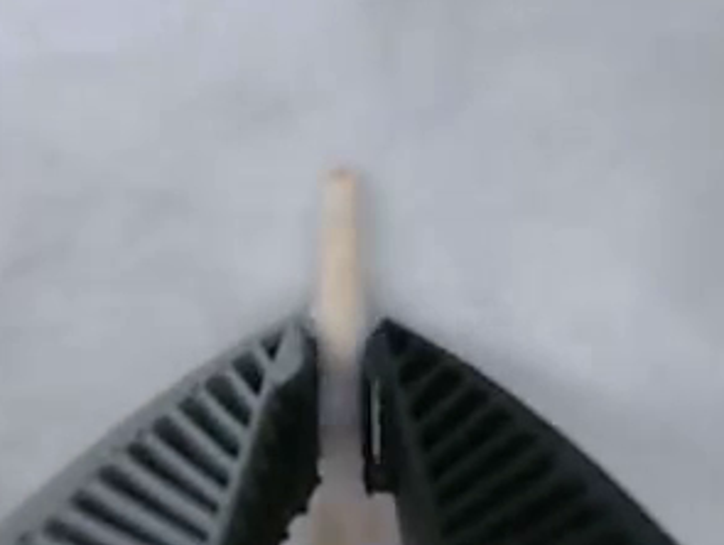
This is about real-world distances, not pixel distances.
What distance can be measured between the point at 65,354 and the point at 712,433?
0.251ft

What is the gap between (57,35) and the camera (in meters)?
0.11

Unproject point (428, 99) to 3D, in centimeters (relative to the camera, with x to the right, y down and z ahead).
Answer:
(0.7, -1.8, 11.4)

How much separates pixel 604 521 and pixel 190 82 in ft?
0.19

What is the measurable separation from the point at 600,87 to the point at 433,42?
1.8cm

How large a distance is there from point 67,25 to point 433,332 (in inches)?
2.06

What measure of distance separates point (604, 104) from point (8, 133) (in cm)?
6.2

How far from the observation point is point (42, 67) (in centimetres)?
11.3

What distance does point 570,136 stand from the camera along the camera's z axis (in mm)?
116

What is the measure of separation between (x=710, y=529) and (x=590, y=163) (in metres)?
0.05

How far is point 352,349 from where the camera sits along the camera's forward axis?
127 mm

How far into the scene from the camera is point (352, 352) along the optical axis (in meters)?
0.13

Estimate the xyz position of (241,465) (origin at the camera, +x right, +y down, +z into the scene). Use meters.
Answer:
(-0.011, 0.017, 0.105)

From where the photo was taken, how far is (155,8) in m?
0.11

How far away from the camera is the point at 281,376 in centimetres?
11.6

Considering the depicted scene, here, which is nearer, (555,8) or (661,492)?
(555,8)

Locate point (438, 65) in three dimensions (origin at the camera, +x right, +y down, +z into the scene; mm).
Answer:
(8, -21, 112)

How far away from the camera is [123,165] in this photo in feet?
0.39

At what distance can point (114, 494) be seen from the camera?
10.1cm
